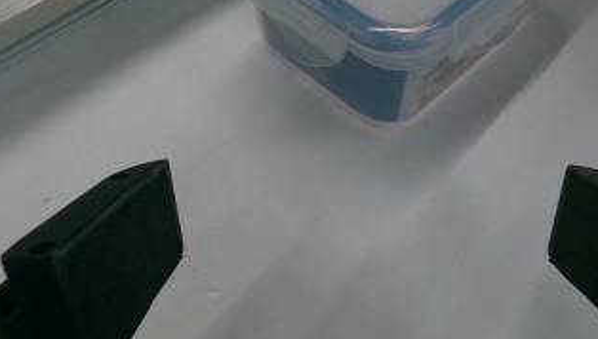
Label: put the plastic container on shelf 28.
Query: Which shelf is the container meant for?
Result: Shelf 28
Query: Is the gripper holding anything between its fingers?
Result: No, there is nothing between the gripper's fingers.
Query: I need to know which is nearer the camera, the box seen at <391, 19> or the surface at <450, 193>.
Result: box seen at <391, 19>
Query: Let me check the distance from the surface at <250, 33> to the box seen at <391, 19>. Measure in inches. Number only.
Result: 3.6
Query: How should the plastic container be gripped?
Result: Gently by its sides, without squeezing hard
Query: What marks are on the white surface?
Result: A few tiny dark specks
